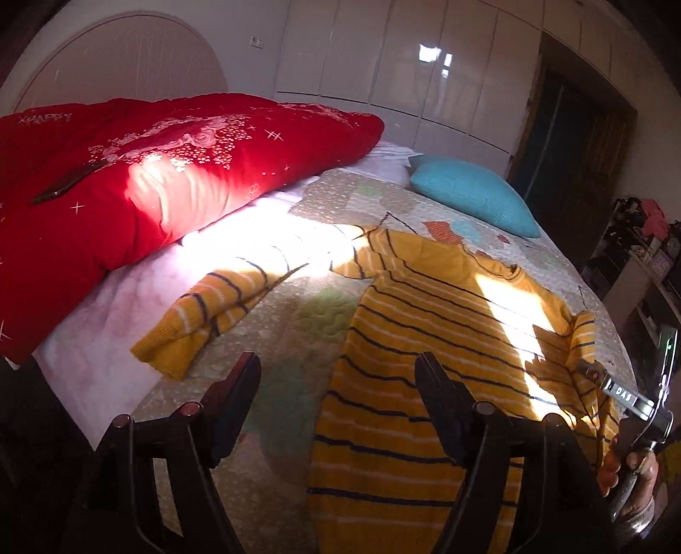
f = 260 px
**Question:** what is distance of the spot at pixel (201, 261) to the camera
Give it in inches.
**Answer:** The depth is 13.3 in.

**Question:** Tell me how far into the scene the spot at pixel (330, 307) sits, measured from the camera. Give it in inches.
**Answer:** 12.5 in.

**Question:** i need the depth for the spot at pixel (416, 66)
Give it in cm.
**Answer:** About 145.8 cm from the camera.

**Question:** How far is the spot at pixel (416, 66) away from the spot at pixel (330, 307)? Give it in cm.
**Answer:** ~218.1 cm

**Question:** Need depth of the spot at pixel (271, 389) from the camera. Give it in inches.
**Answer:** Somewhere near 8.5 in.

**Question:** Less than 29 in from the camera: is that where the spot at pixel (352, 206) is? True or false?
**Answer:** true

